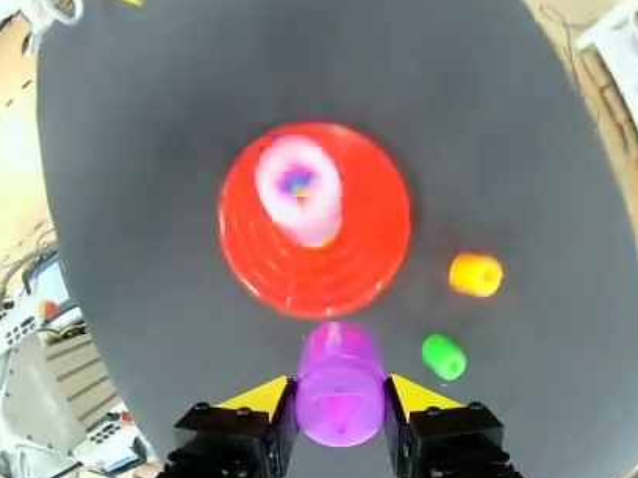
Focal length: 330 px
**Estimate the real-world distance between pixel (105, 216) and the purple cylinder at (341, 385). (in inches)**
13.3 in

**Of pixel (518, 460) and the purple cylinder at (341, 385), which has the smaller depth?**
the purple cylinder at (341, 385)

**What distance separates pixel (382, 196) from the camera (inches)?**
10.9 in

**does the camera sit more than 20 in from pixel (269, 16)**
no

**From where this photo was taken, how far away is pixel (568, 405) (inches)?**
11.1 in

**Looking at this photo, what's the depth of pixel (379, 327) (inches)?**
11.8 in

